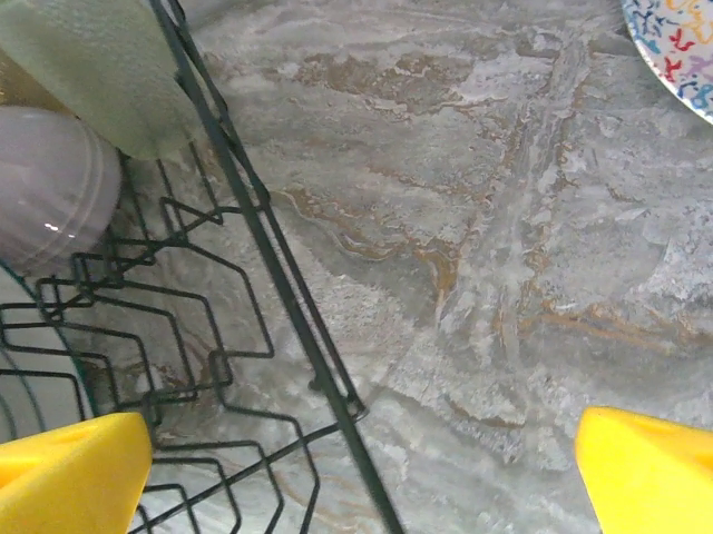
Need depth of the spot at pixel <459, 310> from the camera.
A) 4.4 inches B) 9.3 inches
B
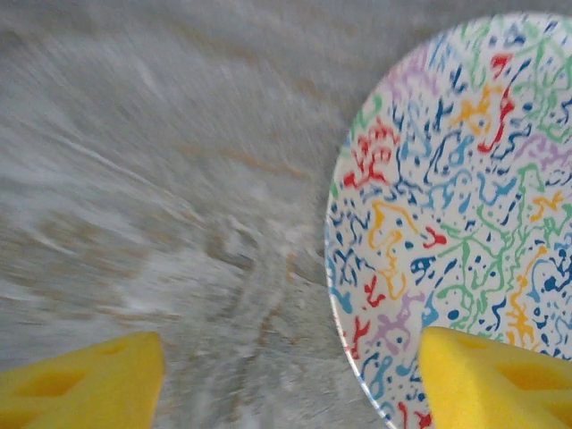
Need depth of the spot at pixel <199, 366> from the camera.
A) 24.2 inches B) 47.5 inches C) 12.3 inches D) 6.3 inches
D
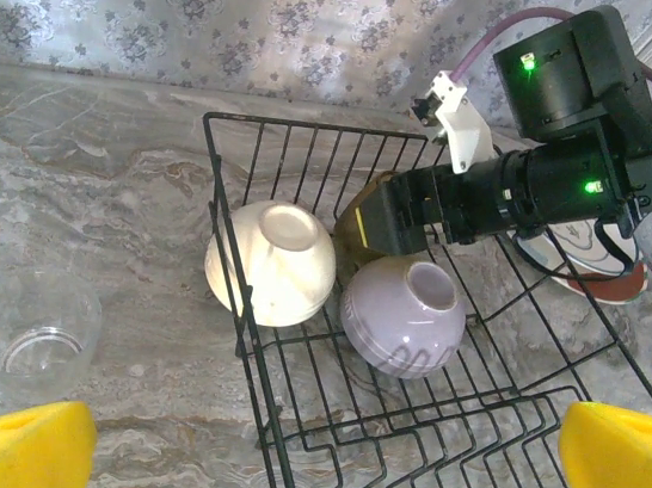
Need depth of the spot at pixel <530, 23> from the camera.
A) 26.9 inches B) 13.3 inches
A
